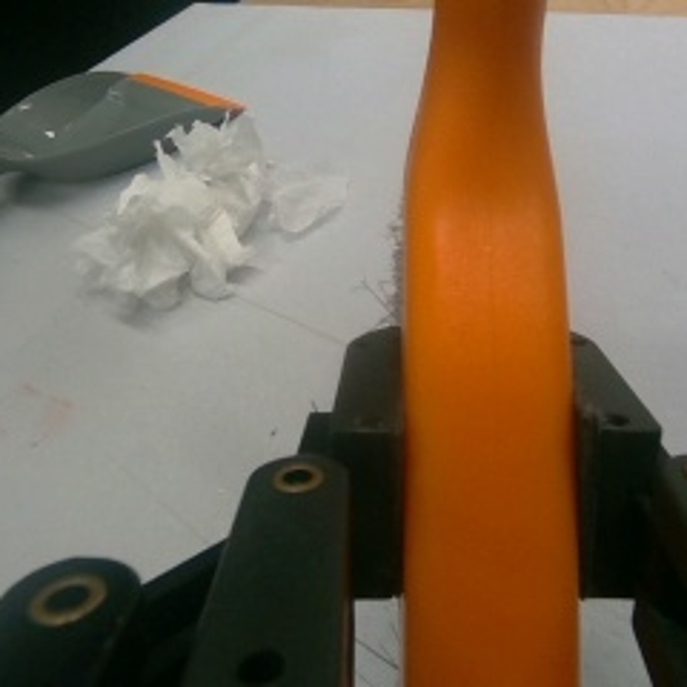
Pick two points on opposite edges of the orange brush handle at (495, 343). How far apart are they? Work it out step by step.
Actual span ≈ 2.2 cm
Edges: (405, 343), (568, 343)
Span in pixels = 568 - 405 = 163 px
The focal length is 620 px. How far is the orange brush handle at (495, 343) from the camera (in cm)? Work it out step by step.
Depth = focal length × actual span / span in pixels = 620 × 2.2 / 163 = 8.4 cm
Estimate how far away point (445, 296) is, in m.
0.084
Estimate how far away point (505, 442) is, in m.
0.078
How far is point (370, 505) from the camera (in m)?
0.077
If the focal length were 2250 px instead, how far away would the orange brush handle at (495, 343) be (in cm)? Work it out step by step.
Depth = focal length × actual span / span in pixels = 2250 × 2.2 / 163 = 30.4 cm
